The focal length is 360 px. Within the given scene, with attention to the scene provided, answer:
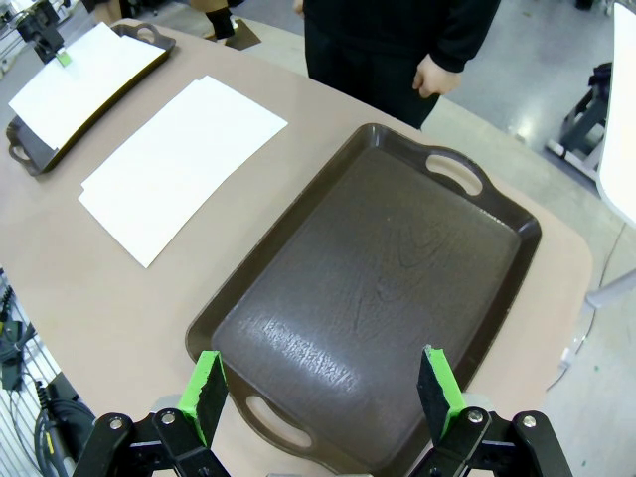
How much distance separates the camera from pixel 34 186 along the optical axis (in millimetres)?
486

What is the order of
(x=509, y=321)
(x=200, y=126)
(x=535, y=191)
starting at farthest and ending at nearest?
(x=535, y=191)
(x=200, y=126)
(x=509, y=321)

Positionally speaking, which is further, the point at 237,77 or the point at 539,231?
the point at 237,77

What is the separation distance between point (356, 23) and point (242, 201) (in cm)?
36.4

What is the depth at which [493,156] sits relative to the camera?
1.204m

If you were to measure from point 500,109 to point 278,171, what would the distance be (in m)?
1.281

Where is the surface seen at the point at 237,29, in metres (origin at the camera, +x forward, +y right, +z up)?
(1.571, -0.374, 1.117)

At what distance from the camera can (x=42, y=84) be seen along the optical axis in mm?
508

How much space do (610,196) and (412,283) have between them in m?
0.342

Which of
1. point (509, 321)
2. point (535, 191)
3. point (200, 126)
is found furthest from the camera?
point (535, 191)

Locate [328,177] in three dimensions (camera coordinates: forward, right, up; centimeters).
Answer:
(40.8, 2.0, 8.3)

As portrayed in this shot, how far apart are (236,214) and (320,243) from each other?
10.9 cm

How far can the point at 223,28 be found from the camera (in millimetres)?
1379

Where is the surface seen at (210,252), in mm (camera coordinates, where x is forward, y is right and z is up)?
(404, -116, -3)

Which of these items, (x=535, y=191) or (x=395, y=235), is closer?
(x=395, y=235)

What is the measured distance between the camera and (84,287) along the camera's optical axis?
1.321 feet

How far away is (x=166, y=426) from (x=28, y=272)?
0.510 meters

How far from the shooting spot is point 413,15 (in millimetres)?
450

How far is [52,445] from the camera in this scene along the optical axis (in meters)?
0.334

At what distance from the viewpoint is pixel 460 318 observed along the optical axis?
34.9cm

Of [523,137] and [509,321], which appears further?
[523,137]

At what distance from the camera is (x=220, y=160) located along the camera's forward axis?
451 mm

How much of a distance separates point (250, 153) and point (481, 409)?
418mm
